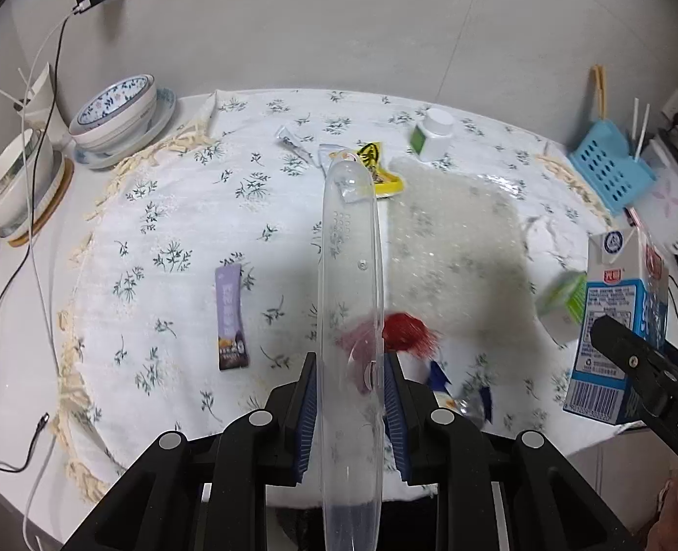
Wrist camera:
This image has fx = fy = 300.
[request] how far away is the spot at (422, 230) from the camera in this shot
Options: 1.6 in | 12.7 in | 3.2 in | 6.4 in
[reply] 12.7 in
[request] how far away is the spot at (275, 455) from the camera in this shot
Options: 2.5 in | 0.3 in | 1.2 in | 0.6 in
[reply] 2.5 in
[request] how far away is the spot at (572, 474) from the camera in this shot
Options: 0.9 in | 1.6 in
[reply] 1.6 in
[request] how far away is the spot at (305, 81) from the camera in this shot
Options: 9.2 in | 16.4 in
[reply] 16.4 in
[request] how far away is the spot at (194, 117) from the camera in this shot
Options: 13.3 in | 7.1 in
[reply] 13.3 in
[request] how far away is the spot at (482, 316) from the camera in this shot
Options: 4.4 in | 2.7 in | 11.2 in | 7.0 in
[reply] 11.2 in
